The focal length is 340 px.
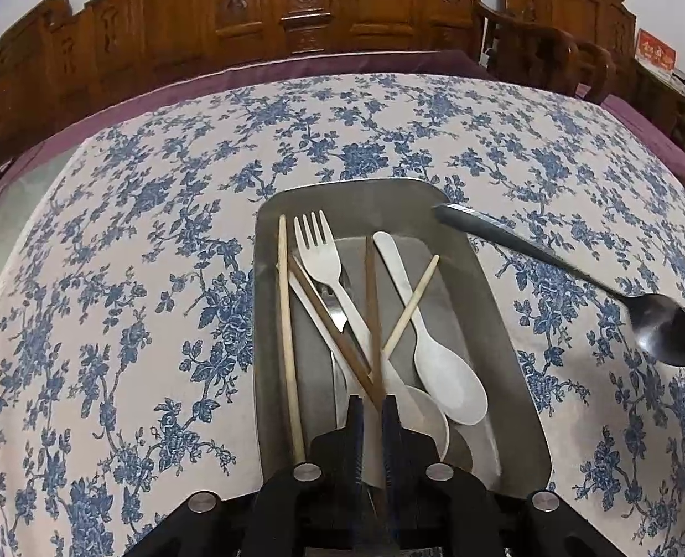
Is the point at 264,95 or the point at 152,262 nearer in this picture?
the point at 152,262

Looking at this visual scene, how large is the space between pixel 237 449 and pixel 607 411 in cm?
24.2

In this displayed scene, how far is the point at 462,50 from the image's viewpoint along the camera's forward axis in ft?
3.162

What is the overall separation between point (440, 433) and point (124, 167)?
0.470 metres

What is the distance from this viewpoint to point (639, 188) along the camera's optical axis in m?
0.333

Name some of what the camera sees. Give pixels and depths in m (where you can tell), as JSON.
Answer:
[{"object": "white fork", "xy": [318, 255], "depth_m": 0.223}, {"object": "metal spoon", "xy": [540, 255]}, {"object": "dark brown chopstick", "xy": [372, 305], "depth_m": 0.219}, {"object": "grey metal tray", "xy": [507, 366], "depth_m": 0.148}]

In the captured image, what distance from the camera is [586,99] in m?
0.619

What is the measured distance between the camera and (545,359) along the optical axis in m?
0.194

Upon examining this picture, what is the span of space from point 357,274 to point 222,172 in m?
0.202

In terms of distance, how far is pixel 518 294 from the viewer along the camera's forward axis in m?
0.227

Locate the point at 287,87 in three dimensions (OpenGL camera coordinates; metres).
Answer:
(-0.091, 0.305, -0.476)

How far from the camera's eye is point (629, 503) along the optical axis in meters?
0.124

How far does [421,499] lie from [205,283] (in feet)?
0.722

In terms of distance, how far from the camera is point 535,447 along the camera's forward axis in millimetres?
118

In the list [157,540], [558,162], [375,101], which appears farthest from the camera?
[375,101]

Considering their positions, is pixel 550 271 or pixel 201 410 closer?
pixel 201 410

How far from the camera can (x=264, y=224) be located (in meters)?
0.209

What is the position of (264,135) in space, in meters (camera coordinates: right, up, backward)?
(-0.095, 0.172, -0.375)
